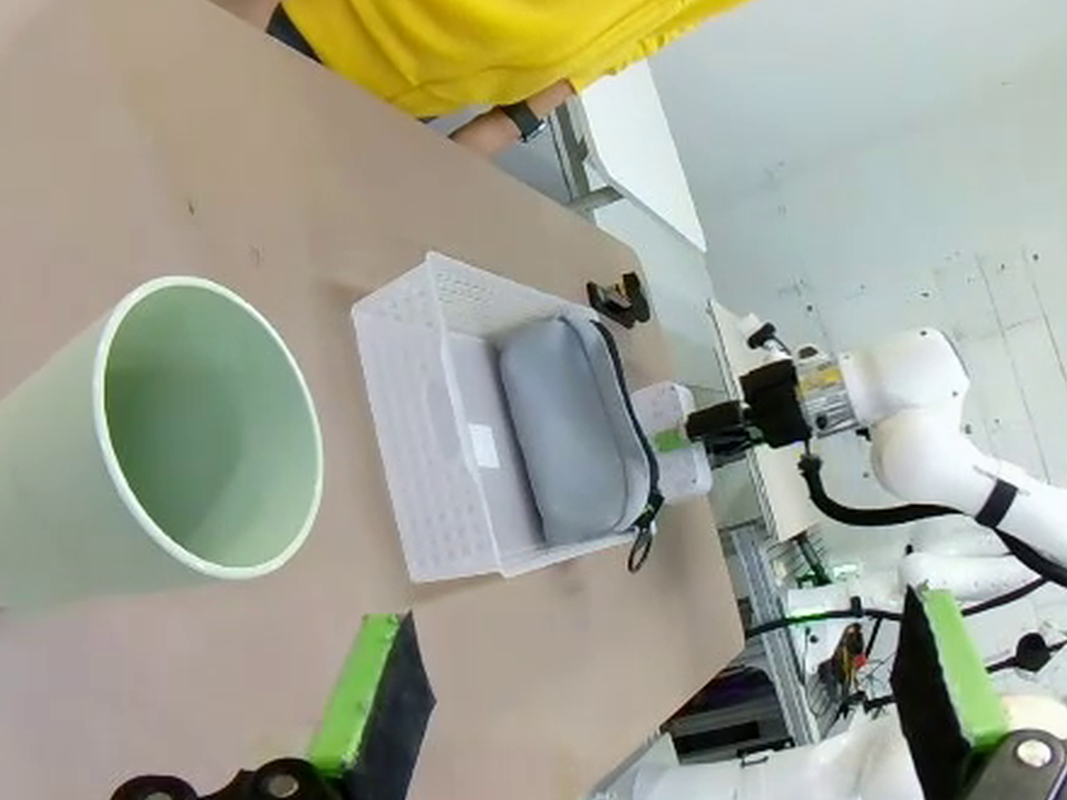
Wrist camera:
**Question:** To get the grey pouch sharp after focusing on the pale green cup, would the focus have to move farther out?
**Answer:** yes

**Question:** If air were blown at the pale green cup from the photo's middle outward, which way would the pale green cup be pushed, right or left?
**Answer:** left

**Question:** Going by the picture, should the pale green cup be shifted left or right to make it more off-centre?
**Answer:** left

